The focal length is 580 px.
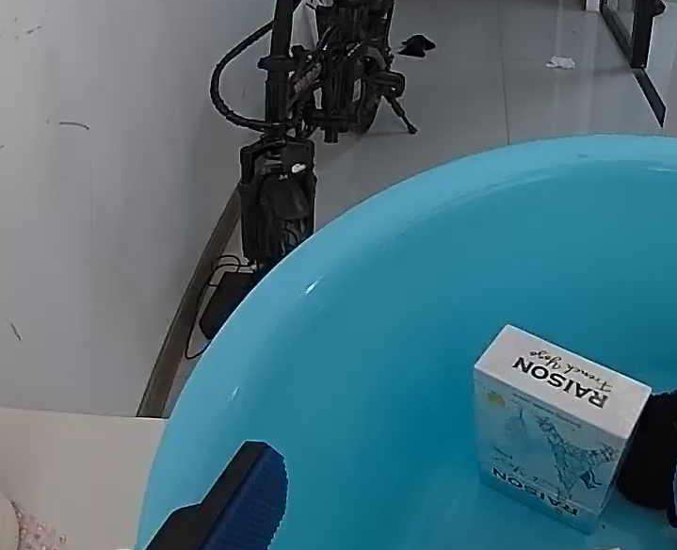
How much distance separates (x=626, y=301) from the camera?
215mm

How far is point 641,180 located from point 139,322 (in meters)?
1.195

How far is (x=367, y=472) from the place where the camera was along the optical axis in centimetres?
19.8

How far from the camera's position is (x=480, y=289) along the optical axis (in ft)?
0.687

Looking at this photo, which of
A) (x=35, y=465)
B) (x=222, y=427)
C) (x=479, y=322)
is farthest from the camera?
(x=35, y=465)

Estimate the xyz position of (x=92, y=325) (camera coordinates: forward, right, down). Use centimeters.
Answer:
(108.9, -50.0, 9.5)

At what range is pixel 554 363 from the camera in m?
0.178

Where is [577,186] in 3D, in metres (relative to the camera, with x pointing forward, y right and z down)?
(0.203, 0.089, -0.034)

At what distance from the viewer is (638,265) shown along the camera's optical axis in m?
0.209

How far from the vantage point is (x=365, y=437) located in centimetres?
19.7

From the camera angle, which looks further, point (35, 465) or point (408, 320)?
point (35, 465)

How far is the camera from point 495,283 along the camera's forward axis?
0.211 m

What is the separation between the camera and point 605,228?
207 millimetres

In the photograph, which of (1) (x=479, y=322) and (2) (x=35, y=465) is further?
(2) (x=35, y=465)

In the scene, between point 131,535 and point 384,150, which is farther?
point 384,150

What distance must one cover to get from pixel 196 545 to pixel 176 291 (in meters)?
1.356

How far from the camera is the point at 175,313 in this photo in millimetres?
1374

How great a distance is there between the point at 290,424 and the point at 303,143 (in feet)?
3.258

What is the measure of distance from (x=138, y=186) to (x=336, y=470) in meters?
1.166

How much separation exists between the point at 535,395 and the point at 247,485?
107 mm

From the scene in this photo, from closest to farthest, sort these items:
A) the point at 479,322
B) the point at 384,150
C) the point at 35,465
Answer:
the point at 479,322 < the point at 35,465 < the point at 384,150

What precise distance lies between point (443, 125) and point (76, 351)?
4.294 feet

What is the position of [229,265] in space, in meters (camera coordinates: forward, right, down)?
(1.502, -0.288, -0.026)
